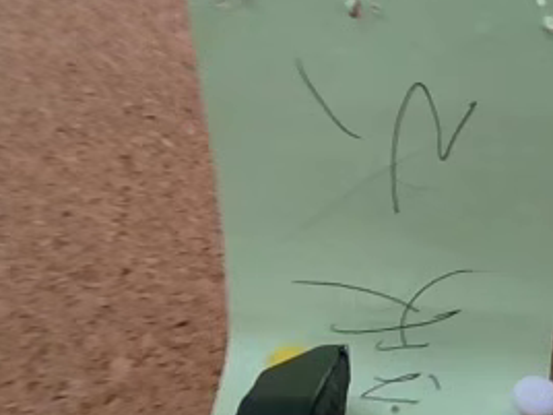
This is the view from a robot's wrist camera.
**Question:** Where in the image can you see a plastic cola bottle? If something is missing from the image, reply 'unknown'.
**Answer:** unknown

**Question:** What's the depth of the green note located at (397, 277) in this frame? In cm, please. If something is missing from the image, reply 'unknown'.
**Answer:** Measured from the camera, the green note located at (397, 277) is 12.3 centimetres away.

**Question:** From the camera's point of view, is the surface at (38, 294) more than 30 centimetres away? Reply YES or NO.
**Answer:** NO

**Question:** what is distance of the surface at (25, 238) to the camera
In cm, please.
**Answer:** From the viewpoint of this photo, the surface at (25, 238) is 15.2 centimetres away.

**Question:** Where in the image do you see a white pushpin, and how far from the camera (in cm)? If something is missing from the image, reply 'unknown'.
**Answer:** (529, 409), 11.1 centimetres

